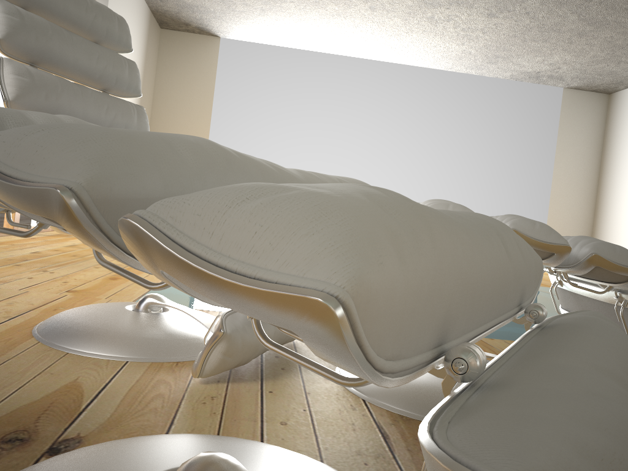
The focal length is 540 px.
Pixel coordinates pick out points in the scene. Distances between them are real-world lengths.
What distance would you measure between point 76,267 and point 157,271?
2522 mm

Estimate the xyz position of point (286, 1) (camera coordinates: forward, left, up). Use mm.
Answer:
(5412, 278, 2167)

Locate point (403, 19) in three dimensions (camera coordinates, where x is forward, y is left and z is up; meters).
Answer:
(5.51, -0.91, 2.03)

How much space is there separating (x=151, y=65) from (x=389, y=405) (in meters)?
6.18

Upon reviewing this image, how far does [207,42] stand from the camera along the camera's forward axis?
6813mm

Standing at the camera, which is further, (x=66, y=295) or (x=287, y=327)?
(x=66, y=295)

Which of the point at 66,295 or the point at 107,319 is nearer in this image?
the point at 107,319

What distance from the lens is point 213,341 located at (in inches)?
43.2

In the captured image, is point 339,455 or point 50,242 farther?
point 50,242

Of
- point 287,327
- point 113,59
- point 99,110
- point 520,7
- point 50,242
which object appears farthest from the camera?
point 520,7

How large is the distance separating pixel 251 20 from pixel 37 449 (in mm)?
5902

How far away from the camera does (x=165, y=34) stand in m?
6.76

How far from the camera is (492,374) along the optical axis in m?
0.34

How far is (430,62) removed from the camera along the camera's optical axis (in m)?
6.86

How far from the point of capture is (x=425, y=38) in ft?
19.7

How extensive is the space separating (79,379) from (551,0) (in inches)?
194

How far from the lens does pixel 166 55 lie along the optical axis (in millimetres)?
6770

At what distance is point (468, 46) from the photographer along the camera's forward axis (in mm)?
6102

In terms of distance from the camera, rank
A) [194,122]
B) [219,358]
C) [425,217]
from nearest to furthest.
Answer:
[425,217] < [219,358] < [194,122]

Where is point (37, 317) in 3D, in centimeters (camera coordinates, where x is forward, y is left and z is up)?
(151, 77, -27)

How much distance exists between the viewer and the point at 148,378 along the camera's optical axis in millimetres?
1116

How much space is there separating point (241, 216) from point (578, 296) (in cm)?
135

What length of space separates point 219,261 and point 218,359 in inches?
36.9
